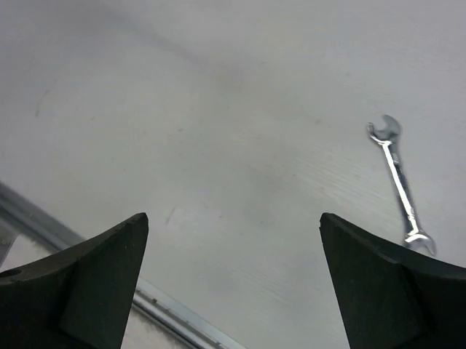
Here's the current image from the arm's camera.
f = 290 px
Operator: Does dragging the silver edge strip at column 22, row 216 rightward take it away from the middle of the image?
Robot: No
Operator: Which edge of the image, left or right, is the silver edge strip closer to than the gripper is?
Robot: Left
